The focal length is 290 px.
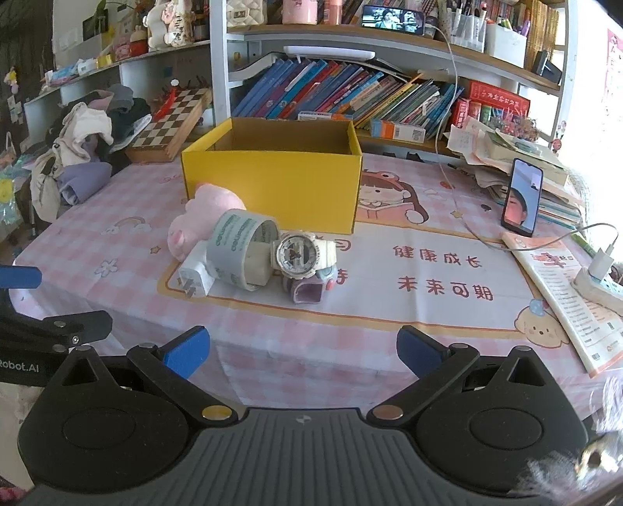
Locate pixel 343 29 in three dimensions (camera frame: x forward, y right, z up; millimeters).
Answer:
(541, 103, 560)

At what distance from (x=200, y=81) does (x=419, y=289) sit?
0.891 metres

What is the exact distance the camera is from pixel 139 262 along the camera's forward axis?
1.171 ft

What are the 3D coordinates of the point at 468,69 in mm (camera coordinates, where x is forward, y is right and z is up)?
(679, 546, 618)

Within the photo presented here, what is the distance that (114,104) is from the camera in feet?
2.056

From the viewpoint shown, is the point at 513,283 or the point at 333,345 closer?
the point at 333,345

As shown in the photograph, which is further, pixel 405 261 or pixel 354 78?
pixel 354 78

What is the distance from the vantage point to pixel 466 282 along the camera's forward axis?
340 mm

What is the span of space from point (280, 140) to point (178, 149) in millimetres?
308

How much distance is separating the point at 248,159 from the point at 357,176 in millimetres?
140

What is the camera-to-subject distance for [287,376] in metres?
0.278

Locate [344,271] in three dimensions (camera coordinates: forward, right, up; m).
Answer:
(0.353, 0.053, -0.015)

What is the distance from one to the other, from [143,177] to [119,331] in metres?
0.412

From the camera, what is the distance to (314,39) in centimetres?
68.9

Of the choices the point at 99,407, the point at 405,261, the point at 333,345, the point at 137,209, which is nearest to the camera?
the point at 99,407

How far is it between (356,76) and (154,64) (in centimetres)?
77.9

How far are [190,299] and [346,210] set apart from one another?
230mm

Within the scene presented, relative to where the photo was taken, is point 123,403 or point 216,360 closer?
point 123,403

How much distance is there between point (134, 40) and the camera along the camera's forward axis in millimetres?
624

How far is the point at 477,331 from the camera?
0.913 feet

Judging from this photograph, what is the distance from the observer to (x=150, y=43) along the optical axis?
1.769 ft

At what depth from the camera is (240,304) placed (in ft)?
1.012

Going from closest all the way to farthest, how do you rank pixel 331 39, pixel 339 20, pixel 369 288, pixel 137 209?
pixel 369 288 → pixel 137 209 → pixel 339 20 → pixel 331 39
